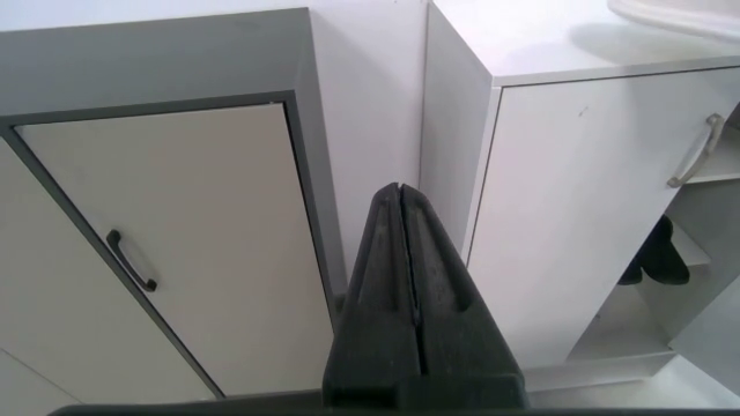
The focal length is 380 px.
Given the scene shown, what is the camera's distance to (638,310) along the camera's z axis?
825 millimetres

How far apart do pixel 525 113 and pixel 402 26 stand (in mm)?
287

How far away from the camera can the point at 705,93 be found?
345 mm

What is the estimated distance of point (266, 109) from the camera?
0.320 meters

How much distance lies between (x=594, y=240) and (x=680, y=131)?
166mm

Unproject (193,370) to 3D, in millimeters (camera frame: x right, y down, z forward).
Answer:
(-291, 261, 643)

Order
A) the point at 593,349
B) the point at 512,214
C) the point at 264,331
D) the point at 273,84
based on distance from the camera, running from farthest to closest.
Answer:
the point at 593,349 → the point at 264,331 → the point at 512,214 → the point at 273,84

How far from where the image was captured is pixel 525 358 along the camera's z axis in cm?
72.8

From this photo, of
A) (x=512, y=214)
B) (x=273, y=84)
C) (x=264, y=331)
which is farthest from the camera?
(x=264, y=331)

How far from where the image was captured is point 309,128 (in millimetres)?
394

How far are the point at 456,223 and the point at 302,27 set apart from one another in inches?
11.78

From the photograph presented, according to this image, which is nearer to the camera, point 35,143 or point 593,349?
point 35,143

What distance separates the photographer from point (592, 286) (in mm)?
568

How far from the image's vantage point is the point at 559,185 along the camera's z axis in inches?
16.14

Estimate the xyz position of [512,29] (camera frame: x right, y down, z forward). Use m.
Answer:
(0.156, -0.198, 0.403)

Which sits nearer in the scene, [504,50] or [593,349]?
[504,50]

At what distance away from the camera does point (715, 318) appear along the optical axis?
661 millimetres

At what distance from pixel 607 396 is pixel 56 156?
3.494ft

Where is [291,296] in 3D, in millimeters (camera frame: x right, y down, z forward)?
(-99, 108, 510)

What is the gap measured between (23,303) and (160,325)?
0.164 meters

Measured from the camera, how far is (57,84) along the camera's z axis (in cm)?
35.7

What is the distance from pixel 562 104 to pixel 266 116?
0.854ft

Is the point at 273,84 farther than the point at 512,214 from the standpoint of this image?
No
